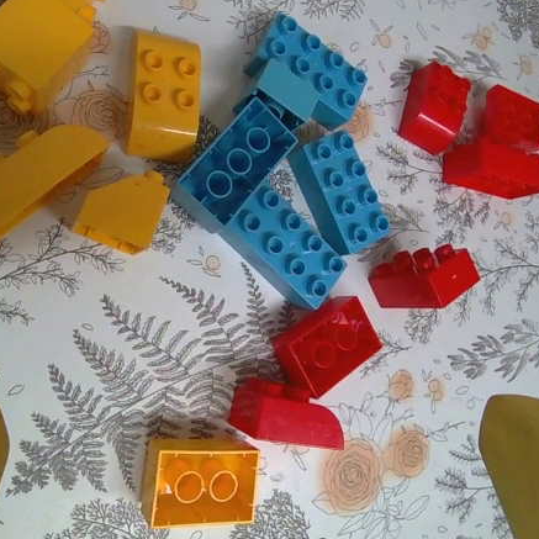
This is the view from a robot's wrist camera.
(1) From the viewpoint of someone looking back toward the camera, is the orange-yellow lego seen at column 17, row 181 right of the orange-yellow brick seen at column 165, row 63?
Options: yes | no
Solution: yes
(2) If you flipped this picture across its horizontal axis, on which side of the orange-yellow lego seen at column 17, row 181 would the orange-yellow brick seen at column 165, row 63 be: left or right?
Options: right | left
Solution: right
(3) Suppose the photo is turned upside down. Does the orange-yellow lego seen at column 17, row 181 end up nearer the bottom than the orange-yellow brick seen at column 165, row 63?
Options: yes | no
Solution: no
